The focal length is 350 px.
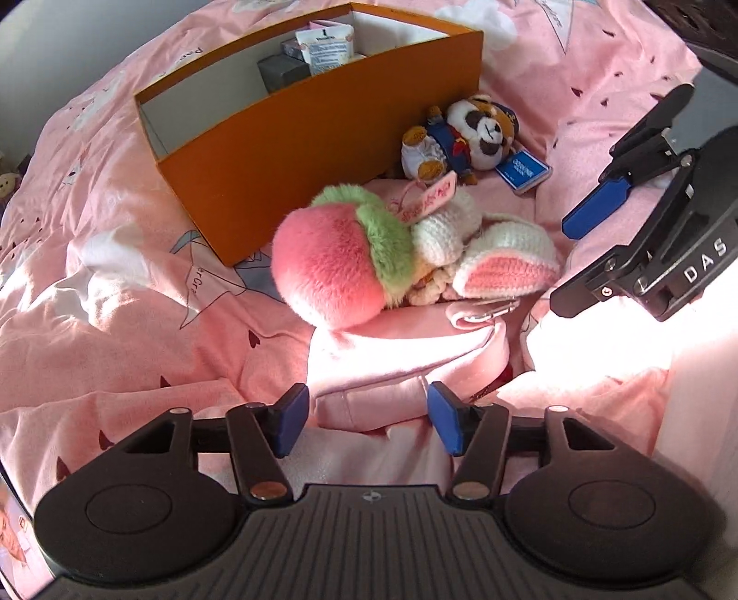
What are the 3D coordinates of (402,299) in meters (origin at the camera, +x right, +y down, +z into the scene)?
(0.020, -0.005, 0.215)

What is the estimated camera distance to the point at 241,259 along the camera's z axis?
271mm

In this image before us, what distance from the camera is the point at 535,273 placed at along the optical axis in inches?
7.49

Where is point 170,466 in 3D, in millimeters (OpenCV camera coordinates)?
(-44, 35, 60)

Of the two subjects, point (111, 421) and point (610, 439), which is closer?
point (610, 439)

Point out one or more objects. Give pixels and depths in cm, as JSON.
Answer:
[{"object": "pale pink pouch", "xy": [396, 350], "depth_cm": 18.8}, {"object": "rumpled pink bedspread", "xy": [115, 314], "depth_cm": 20.8}, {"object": "small blue box", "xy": [523, 170], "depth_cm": 26.8}, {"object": "orange box", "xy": [322, 134], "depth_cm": 23.0}, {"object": "dark cube", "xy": [281, 74], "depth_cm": 29.3}, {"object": "white packet", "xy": [325, 48], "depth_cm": 28.4}]

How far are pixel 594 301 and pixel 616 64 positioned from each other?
0.30 metres

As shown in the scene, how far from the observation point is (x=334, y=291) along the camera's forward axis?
0.19 m

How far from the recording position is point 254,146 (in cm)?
20.3

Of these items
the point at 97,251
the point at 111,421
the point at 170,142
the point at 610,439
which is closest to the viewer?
the point at 610,439

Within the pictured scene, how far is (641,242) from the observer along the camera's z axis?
104mm

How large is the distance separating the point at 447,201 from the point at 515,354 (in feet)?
0.34

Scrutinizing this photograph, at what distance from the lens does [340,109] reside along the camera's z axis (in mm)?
221

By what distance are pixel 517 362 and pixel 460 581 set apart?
0.18 metres

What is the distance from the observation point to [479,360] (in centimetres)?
17.7

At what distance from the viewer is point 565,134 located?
238 millimetres

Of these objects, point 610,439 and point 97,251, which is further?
point 97,251

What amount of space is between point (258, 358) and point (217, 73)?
32.7 centimetres
